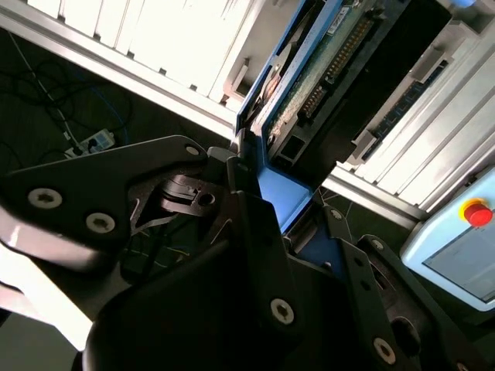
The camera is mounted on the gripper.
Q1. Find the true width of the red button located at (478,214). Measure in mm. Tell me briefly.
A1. The red button located at (478,214) is approximately 30 millimetres in width.

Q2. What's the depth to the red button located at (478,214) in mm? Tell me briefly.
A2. The estimated depth of the red button located at (478,214) from the camera is 391 millimetres.

